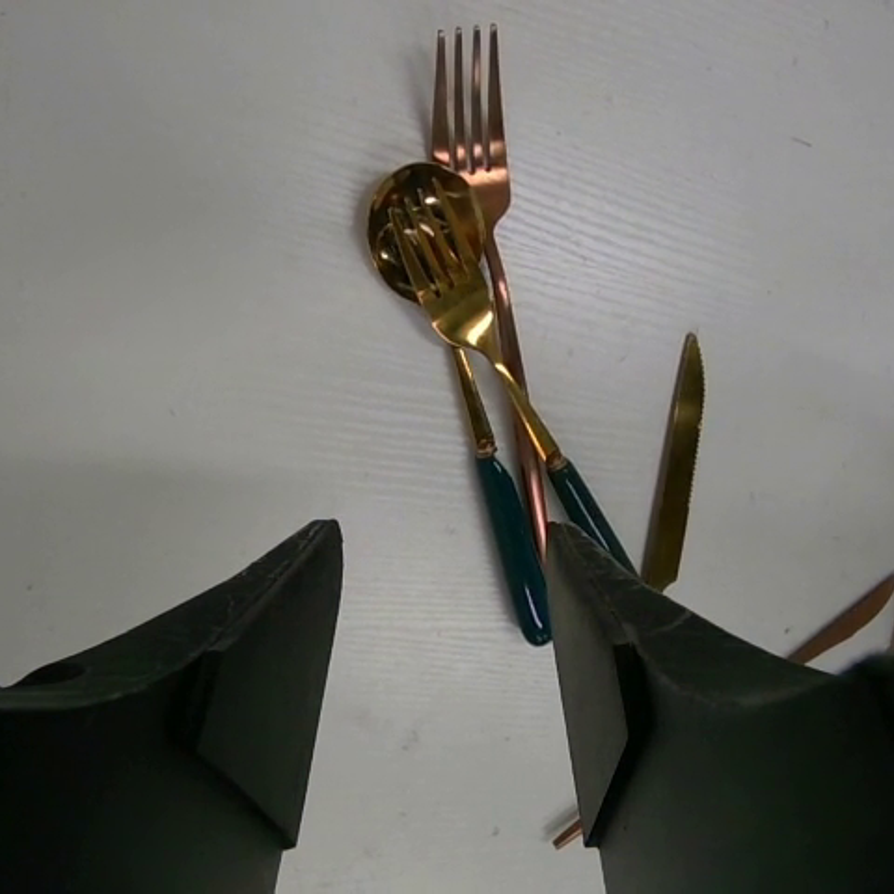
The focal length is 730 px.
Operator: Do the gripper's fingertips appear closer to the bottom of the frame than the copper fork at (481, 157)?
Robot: yes
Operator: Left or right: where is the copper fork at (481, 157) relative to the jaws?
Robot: right
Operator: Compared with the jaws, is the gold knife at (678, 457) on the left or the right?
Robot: right
